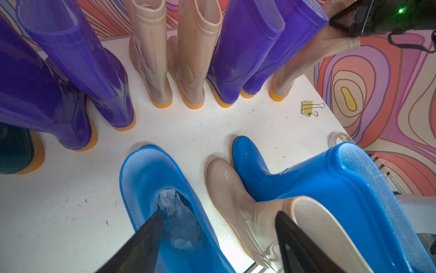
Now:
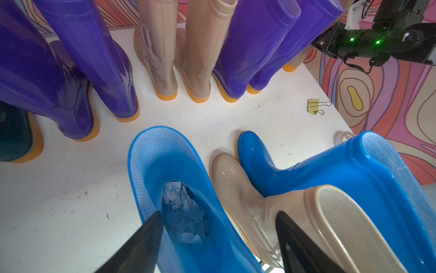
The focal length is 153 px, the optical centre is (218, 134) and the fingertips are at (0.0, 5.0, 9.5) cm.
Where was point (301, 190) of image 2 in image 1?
[282, 199]
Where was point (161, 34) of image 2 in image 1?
[151, 51]
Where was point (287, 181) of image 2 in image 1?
[278, 185]
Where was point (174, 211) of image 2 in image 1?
[168, 217]
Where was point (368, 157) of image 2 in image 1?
[343, 168]
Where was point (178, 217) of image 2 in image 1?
[172, 223]
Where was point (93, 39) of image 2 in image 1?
[86, 63]
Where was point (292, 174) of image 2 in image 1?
[282, 179]
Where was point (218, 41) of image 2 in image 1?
[207, 55]
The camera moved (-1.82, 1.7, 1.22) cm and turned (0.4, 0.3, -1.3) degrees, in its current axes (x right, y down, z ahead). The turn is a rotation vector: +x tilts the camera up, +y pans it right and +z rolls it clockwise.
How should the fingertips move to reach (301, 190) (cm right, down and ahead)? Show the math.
In image 1: (282, 199)
Lens distortion: small
Without the rotation = (282, 199) rotated by (-0.4, -0.3, 1.3) degrees = (280, 202)
Shift in x = 280 − 301 = -21 px
Pixels from centre = 280 − 218 = 62 px
Depth = (focal length × move right − pixels from centre × move ahead) ÷ shift = (153 × (-1.82) − 62 × 1.22) ÷ (-21) = (-278.46 − 75.64) ÷ (-21) = -354.1 ÷ (-21) = 16.9 cm
Right of the camera ≈ 9.2 cm
Down from the camera ≈ 5.8 cm
From the fingertips = (right, down, depth) − fingertips = (9.2, 5.8, 16.9) − (0.0, 5.0, 9.5) = (9.2, 0.8, 7.4) cm
If I closed now, would that point be between the fingertips? no
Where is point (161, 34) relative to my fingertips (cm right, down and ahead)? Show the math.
In image 1: (151, 51)
Lens distortion: small, but non-square pixels can throw off triangulation
Depth by eye ≈ 23.7 cm
Right of the camera ≈ -9.0 cm
Down from the camera ≈ -14.5 cm
From the fingertips = (right, down, depth) − fingertips = (-9.0, -14.5, 23.7) − (0.0, 5.0, 9.5) = (-9.0, -19.5, 14.2) cm
If I closed now, would that point be between the fingertips? no
